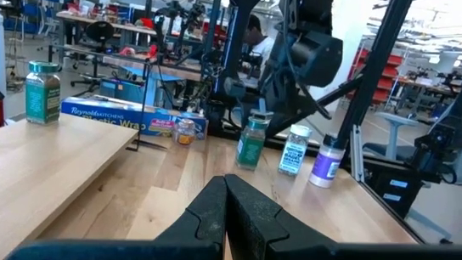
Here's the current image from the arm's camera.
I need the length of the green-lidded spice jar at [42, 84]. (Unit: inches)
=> About 4.2 inches
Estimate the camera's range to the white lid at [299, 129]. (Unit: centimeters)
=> About 58.2 centimeters
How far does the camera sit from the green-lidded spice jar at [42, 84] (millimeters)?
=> About 463 millimeters
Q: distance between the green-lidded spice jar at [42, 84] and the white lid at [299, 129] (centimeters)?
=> About 49.8 centimeters
